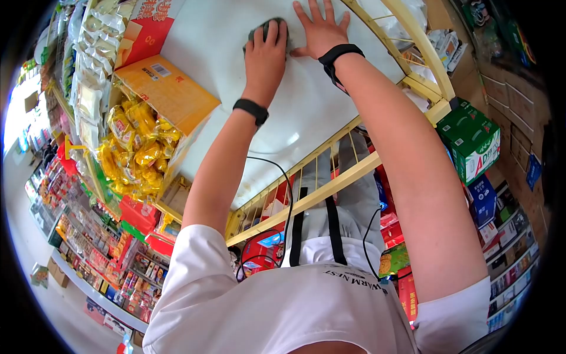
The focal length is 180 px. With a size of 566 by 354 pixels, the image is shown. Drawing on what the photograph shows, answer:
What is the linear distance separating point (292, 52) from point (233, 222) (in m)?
0.68

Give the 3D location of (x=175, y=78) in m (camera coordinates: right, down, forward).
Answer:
(-0.270, -0.226, 0.370)

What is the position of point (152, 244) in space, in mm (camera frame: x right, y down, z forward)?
(-503, 310, 534)

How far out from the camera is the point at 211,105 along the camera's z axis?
0.43 meters

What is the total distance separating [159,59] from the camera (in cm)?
36.0

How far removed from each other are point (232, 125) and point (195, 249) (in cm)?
18.9

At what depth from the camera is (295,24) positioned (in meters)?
0.32

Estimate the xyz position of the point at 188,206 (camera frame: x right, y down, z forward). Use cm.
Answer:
(-14.7, 6.4, 26.0)

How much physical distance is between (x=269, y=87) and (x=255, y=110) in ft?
0.18

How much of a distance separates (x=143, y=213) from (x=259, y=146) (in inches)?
24.71

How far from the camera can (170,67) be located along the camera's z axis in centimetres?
37.1

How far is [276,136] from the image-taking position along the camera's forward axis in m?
0.50

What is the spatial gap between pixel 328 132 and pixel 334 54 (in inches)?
10.66

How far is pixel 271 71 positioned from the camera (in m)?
0.31

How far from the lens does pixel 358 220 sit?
522 millimetres

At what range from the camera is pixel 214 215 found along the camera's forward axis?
0.25 metres

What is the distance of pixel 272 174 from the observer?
601mm
